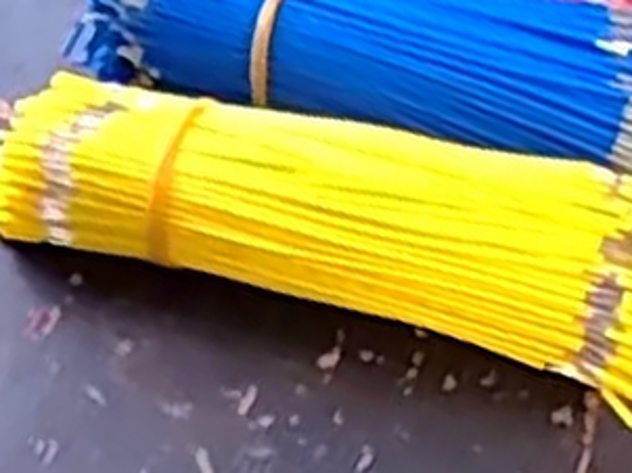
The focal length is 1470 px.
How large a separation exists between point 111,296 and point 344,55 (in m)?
0.12

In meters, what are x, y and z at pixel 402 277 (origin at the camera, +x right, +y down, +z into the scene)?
(0.028, 0.013, 0.481)

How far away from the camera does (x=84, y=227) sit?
1.672ft

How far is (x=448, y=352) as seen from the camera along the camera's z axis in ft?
1.63

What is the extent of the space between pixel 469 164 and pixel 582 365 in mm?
76

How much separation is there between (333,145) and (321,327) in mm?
62

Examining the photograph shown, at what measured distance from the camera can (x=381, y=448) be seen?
0.47 meters

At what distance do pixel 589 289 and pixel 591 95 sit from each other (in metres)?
0.09

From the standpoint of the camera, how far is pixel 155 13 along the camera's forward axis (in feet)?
1.82

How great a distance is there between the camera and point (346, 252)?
483 mm

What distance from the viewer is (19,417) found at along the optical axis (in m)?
0.48

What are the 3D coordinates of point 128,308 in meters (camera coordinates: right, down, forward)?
(-0.065, 0.025, 0.515)

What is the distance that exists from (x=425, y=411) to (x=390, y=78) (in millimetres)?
127

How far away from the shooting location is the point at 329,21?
0.55 m

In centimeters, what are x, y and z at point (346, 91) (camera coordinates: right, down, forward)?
(1.1, -5.2, 53.9)

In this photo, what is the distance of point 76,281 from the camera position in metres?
0.53

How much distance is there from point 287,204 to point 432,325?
2.48 inches

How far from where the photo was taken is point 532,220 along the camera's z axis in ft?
1.55
